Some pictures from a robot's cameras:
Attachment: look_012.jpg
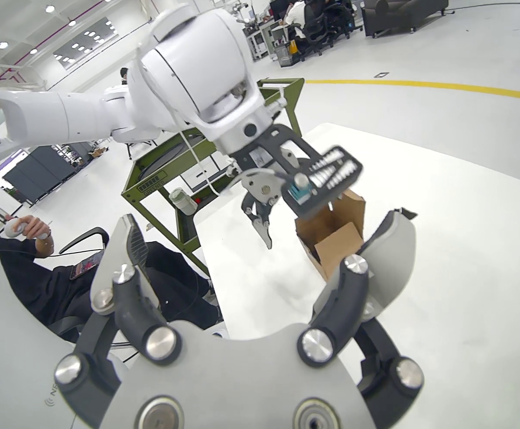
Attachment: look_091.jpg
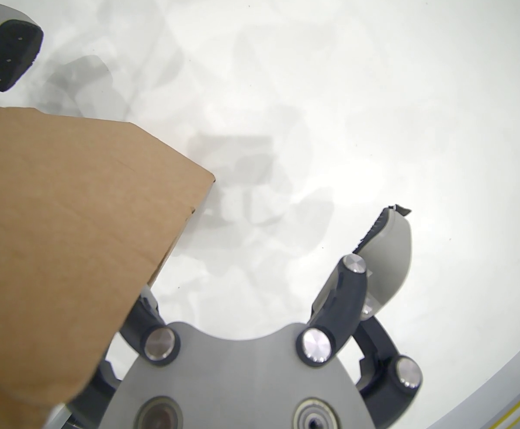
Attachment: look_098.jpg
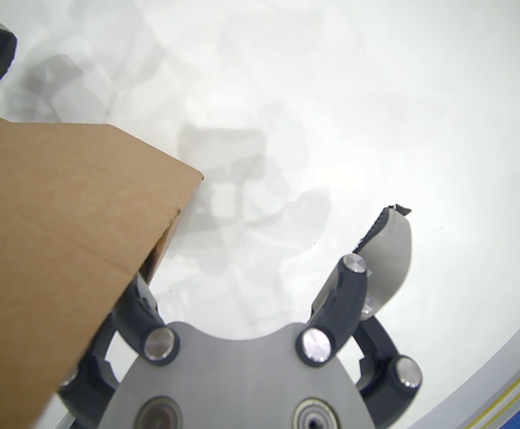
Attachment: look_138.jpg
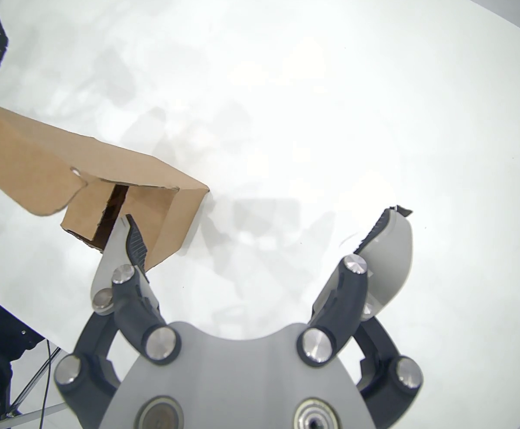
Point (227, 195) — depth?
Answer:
roughly 0.23 m
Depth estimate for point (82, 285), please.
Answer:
roughly 0.25 m
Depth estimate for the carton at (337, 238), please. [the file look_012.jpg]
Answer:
roughly 0.33 m
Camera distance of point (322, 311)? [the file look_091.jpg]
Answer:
roughly 0.07 m
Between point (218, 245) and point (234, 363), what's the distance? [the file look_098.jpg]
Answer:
roughly 0.14 m
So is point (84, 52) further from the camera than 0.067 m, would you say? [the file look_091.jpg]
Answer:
yes
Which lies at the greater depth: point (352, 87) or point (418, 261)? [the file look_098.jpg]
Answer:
point (418, 261)
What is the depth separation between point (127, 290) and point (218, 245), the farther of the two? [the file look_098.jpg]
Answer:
roughly 0.12 m
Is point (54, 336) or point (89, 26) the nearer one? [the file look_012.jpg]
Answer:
point (54, 336)
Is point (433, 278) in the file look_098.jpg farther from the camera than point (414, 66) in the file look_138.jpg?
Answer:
yes
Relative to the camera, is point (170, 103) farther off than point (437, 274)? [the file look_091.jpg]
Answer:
no
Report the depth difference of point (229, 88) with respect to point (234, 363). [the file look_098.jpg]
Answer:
roughly 0.09 m
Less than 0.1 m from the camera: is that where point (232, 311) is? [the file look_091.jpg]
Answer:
no
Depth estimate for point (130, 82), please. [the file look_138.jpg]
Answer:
roughly 0.22 m
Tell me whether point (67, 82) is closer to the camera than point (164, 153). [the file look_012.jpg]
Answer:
no
